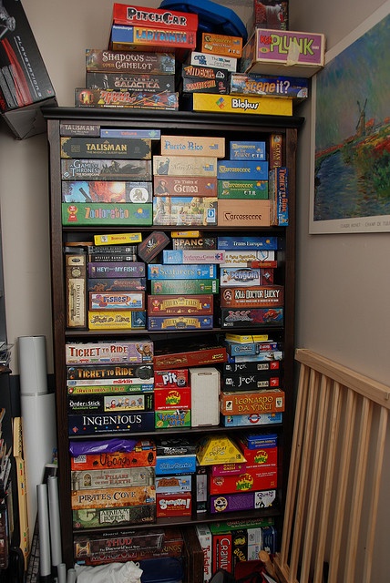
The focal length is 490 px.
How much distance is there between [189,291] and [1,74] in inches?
42.3

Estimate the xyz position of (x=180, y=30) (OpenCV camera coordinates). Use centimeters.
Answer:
(-5, -99, 187)

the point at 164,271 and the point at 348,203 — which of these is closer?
the point at 348,203

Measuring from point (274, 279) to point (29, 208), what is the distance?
3.80 ft

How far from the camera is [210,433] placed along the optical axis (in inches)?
87.6

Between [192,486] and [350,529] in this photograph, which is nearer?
[350,529]

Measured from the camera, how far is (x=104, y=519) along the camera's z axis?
2061 millimetres

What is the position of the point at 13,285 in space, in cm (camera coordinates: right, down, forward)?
(-83, -3, 225)

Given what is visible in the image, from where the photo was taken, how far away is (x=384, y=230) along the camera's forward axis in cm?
151

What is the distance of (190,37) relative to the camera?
1.88 m

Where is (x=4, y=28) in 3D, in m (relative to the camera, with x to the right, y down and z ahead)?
(-0.68, -0.94, 1.76)

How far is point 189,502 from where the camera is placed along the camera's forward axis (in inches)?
83.9

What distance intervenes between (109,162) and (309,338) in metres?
1.09

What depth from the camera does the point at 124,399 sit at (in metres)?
2.04

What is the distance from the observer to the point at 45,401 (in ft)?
7.02

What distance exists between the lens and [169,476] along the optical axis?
210 centimetres

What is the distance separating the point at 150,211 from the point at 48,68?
0.85 meters

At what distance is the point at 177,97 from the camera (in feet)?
6.41

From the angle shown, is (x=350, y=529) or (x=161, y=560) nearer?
(x=350, y=529)

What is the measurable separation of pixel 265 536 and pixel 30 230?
5.70ft

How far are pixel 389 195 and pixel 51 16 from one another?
1.69m
